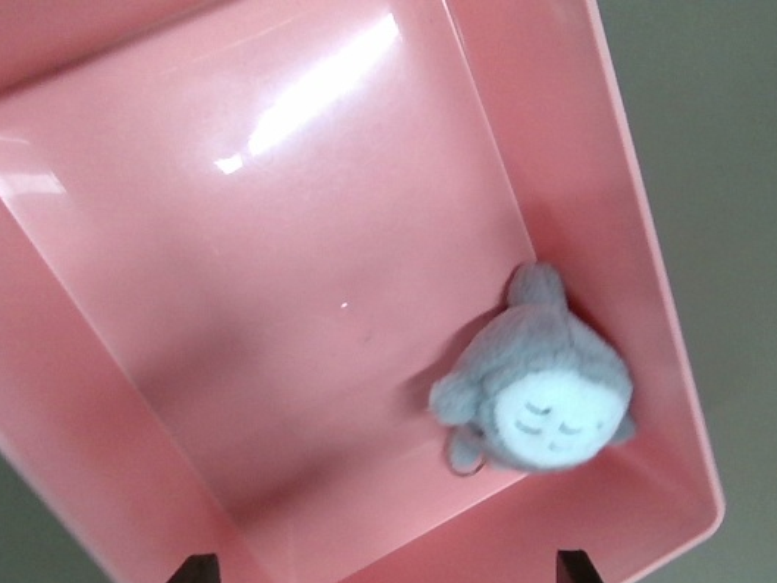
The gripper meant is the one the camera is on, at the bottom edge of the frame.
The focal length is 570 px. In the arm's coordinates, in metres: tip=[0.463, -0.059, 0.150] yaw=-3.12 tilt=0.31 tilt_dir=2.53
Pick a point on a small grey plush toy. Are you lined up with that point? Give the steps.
Small grey plush toy: at (535, 395)
Where the gripper would land: (332, 385)
Gap right in the image ≈ 0.087 m
Gap up in the image ≈ 0.009 m
Image right, in the arm's axes = (cos(yaw), sin(yaw)) = (cos(-3.12), sin(-3.12)) = (-1.000, -0.022)
Image up, in the arm's axes = (-sin(yaw), cos(yaw)) = (0.022, -1.000)
Move = gap right · image right + gap up · image up = 0.087 · (-1.000, -0.022) + 0.009 · (0.022, -1.000) = (-0.087, -0.011) m
Target = tip + move = (0.463, -0.059) + (-0.087, -0.011) = (0.376, -0.070) m
Distance to move = √((-0.087)² + (-0.011)²) = 0.088 m
Lined up (within 0.02 m)? 0.088 ≥ 0.02, so no
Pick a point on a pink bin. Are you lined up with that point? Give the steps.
Pink bin: at (244, 216)
Where the gripper would land: (332, 385)
Gap right in the image ≈ -0.036 m
Gap up in the image ≈ 0.090 m
Image right, in the arm's axes = (cos(yaw), sin(yaw)) = (cos(-3.12), sin(-3.12)) = (-1.000, -0.022)
Image up, in the arm's axes = (-sin(yaw), cos(yaw)) = (0.022, -1.000)
Move = gap right · image right + gap up · image up = -0.036 · (-1.000, -0.022) + 0.090 · (0.022, -1.000) = (0.038, -0.089) m
Target = tip + move = (0.463, -0.059) + (0.038, -0.089) = (0.501, -0.148) m
Distance to move = √(0.038² + (-0.089)²) = 0.097 m
Lined up (within 0.02 m)? 0.097 ≥ 0.02, so no
